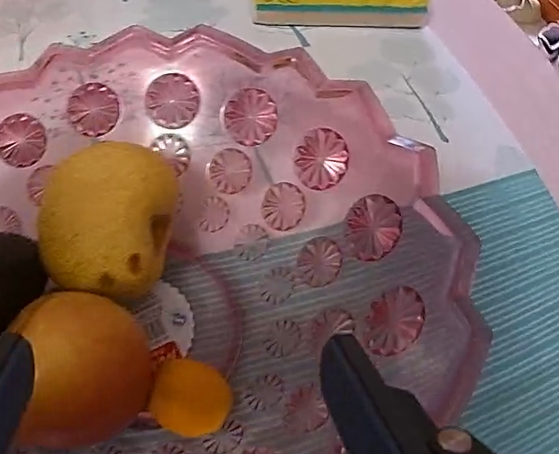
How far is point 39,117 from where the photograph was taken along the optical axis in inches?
9.22

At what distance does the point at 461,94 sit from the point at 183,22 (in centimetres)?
21.6

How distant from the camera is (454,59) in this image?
34.5 cm

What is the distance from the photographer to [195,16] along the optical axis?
359mm

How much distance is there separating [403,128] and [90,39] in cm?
24.1

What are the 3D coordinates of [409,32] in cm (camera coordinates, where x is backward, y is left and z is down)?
(-35.9, -10.8, -14.9)

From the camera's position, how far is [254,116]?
0.802ft

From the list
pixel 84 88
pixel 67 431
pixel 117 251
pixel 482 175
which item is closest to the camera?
pixel 67 431

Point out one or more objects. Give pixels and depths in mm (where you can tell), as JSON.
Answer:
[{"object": "yellow pear", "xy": [111, 216], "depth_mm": 185}, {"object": "pink glass fruit bowl", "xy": [409, 220]}, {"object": "apple", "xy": [83, 369], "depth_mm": 149}, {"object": "small orange", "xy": [193, 398], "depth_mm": 182}]

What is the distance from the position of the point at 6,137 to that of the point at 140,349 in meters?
0.142

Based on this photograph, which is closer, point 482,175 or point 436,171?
point 436,171

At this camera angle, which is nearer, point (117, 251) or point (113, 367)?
point (113, 367)

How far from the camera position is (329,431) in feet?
0.584

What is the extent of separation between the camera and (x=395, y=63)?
1.107 ft

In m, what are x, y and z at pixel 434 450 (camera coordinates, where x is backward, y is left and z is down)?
(-0.080, -0.030, 0.040)

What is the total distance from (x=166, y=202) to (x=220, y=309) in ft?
0.211

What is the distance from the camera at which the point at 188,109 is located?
9.83 inches

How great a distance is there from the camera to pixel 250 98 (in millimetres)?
244
